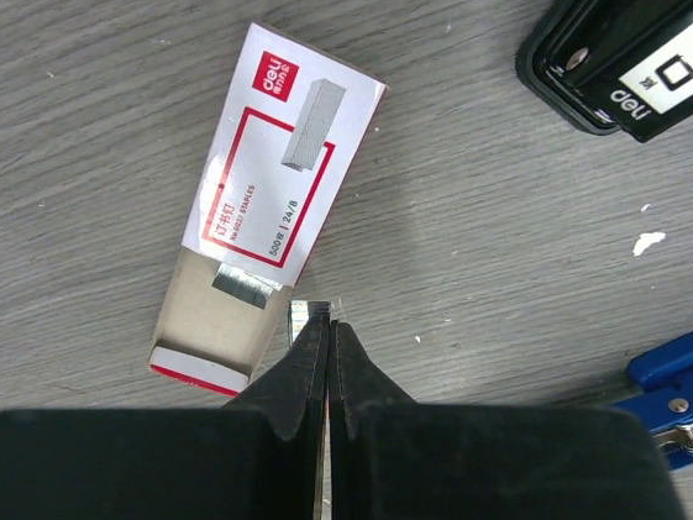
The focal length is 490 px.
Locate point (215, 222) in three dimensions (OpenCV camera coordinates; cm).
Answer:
(-4.0, -1.1, 14.7)

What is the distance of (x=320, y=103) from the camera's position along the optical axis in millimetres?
131

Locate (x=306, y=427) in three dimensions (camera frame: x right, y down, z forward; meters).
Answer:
(-0.006, 0.024, 0.069)

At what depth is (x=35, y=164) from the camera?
151 millimetres

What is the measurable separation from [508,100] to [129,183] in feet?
0.39

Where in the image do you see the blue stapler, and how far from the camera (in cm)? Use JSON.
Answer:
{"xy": [678, 371], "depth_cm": 17.5}

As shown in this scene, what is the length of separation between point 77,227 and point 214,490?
0.16m

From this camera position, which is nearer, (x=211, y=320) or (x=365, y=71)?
(x=365, y=71)

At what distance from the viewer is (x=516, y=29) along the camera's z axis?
0.438 feet

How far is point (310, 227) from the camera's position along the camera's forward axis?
0.15m

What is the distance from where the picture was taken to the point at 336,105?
13.2 cm

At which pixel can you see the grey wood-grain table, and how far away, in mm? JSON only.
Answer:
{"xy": [85, 99], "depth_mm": 142}

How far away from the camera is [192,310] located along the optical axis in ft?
0.57

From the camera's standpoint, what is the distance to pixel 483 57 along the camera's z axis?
5.38 inches

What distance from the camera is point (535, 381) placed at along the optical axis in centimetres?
18.9

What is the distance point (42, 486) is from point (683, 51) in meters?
0.12

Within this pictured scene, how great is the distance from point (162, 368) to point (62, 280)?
48 mm

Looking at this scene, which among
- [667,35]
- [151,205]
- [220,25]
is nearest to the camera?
[667,35]

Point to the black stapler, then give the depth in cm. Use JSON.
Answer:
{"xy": [629, 50], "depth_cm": 10.1}

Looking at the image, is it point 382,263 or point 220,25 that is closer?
point 220,25
